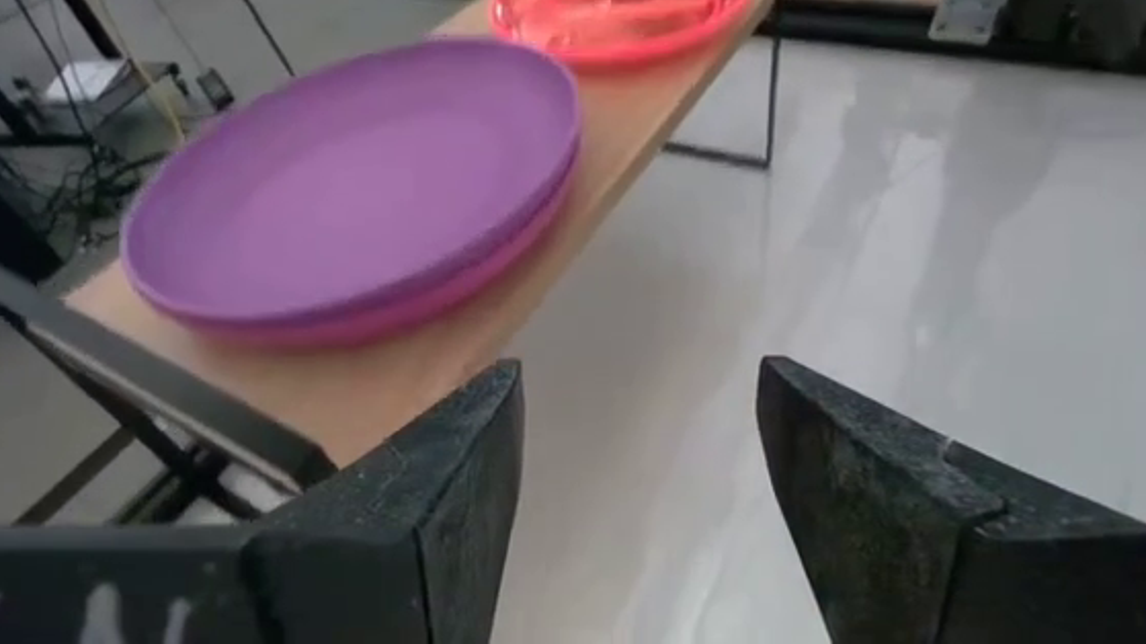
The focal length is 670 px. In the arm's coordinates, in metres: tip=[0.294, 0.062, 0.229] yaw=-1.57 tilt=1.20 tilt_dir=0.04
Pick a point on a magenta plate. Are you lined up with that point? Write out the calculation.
Magenta plate: at (376, 175)
Spot straight below the gripper: below the picture
Error right in the picture ≈ -0.117 m
Error up in the picture ≈ 0.198 m
Picture right, in the arm's axes = (cos(yaw), sin(yaw)) = (cos(-1.57), sin(-1.57)) = (0.001, -1.000)
Picture up, in the arm's axes = (-sin(yaw), cos(yaw)) = (1.000, 0.001)
Move = error right × picture right + error up × picture up = -0.117 × (0.001, -1.000) + 0.198 × (1.000, 0.001) = (0.198, 0.117) m
Target = tip + move = (0.294, 0.062) + (0.198, 0.117) = (0.492, 0.179) m
Distance to move = √(0.198² + 0.117²) = 0.230 m
Lined up (within 0.02 m)? 0.230 ≥ 0.02, so no
